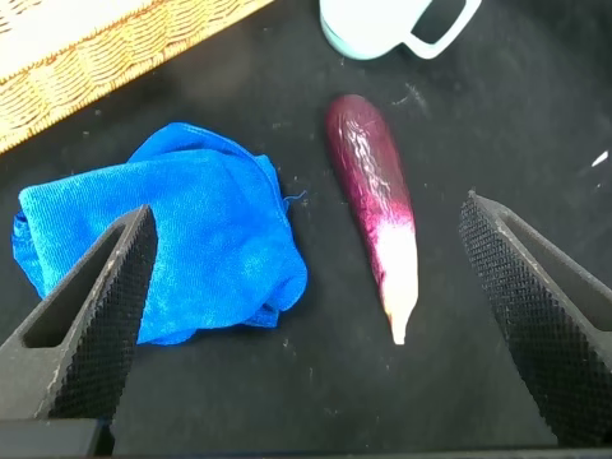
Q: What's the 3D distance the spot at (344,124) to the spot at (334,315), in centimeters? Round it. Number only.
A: 13
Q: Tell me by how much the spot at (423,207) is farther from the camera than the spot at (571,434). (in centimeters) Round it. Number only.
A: 23
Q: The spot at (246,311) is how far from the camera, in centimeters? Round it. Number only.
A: 23
